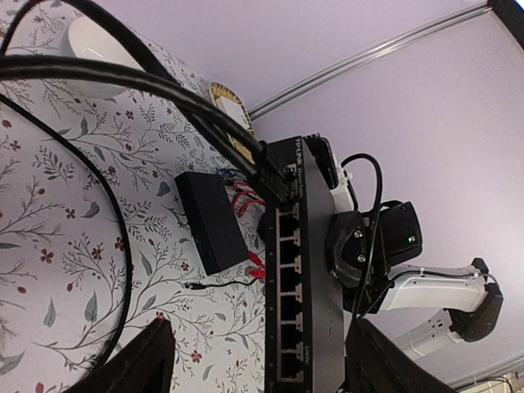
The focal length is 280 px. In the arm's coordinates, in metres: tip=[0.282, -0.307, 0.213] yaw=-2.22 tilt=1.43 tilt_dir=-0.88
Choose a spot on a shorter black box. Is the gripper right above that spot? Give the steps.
Shorter black box: pixel (211, 220)
Where the gripper would land: (52, 349)
Error right in the image: about 0.140 m
Error up in the image: about 0.253 m
Image right, in the arm's axes = (cos(yaw), sin(yaw)) = (cos(-2.22), sin(-2.22)) = (-0.605, -0.797)
Image up, in the arm's axes = (-sin(yaw), cos(yaw)) = (0.797, -0.605)
Move = error right * image right + error up * image up = 0.140 * (-0.605, -0.797) + 0.253 * (0.797, -0.605) = (0.117, -0.265) m
New position = tip + move = (0.282, -0.307) + (0.117, -0.265) = (0.399, -0.572) m
Distance to move = sqrt(0.117^2 + (-0.265)^2) = 0.290 m
Lined up (within 0.02 m)? 0.290 >= 0.02, so no
